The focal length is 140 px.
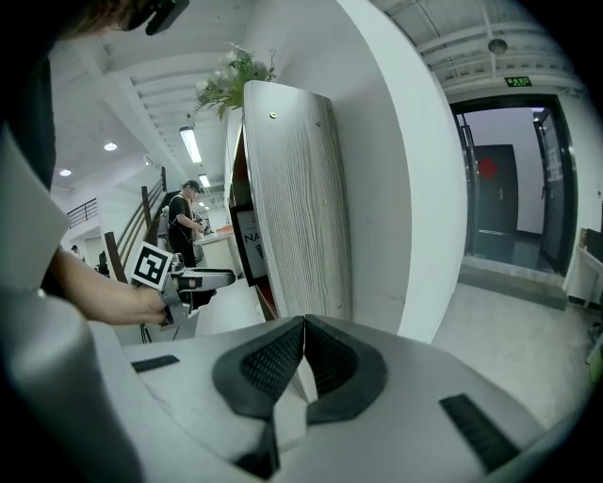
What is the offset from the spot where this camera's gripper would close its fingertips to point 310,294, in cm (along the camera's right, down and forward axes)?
(1.6, 1.8, 8.6)

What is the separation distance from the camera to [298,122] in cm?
14.9

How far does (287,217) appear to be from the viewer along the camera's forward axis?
161 mm

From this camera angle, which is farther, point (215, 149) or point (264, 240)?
point (215, 149)

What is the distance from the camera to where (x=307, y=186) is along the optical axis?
0.17m

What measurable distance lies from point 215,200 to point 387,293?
11.666 feet

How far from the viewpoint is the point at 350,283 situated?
0.24 m

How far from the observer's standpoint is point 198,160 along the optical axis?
2.55 meters

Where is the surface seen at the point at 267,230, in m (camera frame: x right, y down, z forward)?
(-0.040, -0.015, 0.151)

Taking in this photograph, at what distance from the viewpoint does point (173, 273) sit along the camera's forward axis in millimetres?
197

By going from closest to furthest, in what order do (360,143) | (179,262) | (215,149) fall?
(360,143)
(179,262)
(215,149)

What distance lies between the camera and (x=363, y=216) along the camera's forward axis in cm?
19.4

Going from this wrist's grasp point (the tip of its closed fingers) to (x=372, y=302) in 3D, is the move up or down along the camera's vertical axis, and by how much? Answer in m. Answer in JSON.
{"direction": "down", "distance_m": 0.044}

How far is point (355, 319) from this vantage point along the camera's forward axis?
0.26 m

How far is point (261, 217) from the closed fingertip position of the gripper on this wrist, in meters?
0.10

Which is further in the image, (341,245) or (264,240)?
(341,245)

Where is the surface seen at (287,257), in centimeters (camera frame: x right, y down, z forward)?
(-1.9, 1.5, 16.8)

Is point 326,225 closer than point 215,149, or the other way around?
point 326,225

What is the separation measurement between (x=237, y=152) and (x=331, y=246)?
0.685ft

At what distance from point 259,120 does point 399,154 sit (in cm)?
16.3

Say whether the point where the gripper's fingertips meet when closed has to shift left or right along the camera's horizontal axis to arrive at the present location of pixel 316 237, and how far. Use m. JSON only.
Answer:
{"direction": "right", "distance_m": 0.023}

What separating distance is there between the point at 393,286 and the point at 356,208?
4.89 inches

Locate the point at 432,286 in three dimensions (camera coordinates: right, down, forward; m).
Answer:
(0.179, 0.059, 0.154)

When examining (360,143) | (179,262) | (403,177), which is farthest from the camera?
(179,262)

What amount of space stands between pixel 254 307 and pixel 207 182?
353.4cm

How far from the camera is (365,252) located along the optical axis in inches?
8.12
